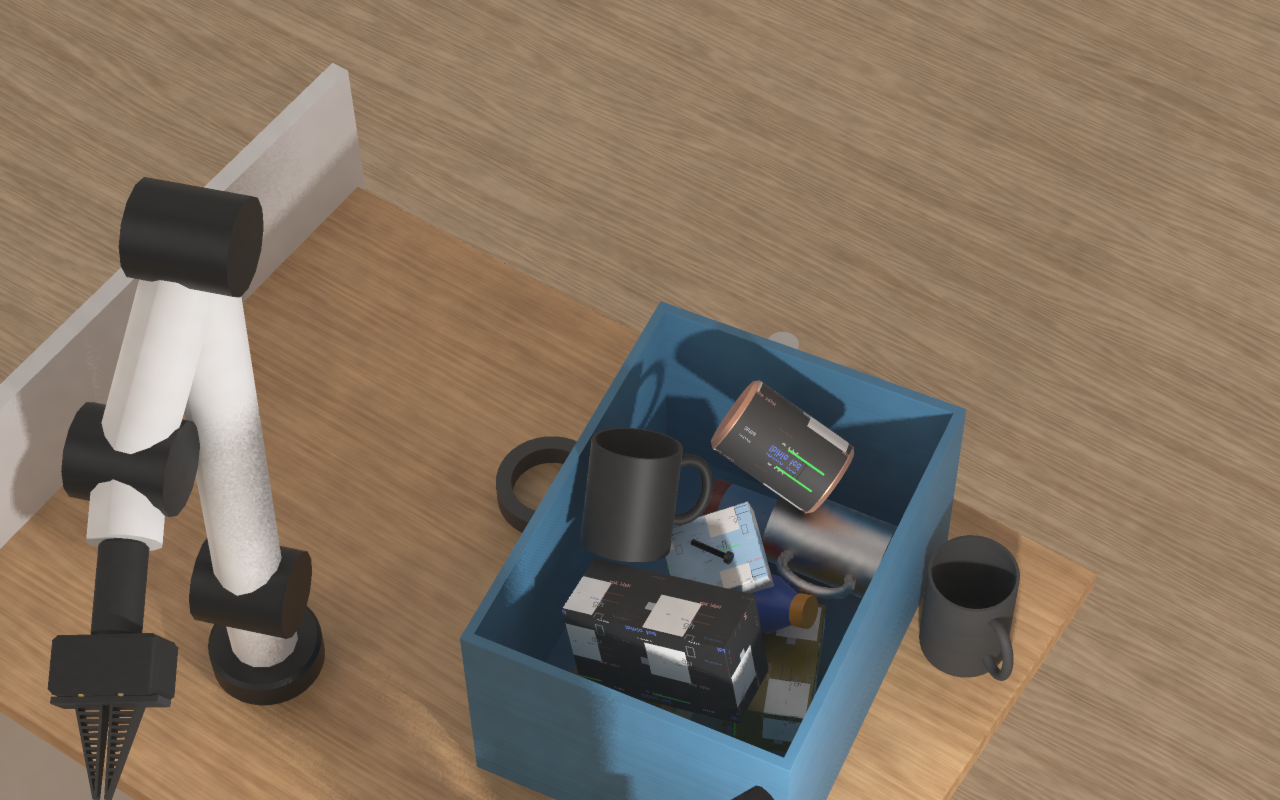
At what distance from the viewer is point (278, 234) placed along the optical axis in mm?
2662

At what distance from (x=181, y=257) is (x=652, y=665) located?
1.846ft

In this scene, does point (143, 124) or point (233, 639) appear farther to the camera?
point (143, 124)

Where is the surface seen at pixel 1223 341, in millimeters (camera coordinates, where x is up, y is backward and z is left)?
(85, -3766, -852)

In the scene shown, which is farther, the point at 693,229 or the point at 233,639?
the point at 693,229

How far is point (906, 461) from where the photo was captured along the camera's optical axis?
2378 mm

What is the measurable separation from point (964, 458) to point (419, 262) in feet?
3.93

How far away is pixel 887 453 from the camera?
2381 millimetres

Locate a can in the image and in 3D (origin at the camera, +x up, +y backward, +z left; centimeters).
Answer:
[782,447], at (-4.2, -226.8, -12.5)

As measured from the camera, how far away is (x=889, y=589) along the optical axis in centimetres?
223.5

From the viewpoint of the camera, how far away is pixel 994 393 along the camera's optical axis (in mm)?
3714

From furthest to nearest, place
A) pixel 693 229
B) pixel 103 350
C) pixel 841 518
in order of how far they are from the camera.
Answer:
1. pixel 693 229
2. pixel 103 350
3. pixel 841 518

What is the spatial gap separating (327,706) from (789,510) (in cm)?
46.3

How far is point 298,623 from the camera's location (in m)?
2.32

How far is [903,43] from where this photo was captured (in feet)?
13.59

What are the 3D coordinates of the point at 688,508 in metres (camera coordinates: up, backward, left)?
(-0.105, -2.497, -0.047)

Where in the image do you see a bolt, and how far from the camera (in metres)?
(714, 551), 2.279 metres

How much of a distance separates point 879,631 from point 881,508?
21.5 cm

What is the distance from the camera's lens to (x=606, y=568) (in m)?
2.25
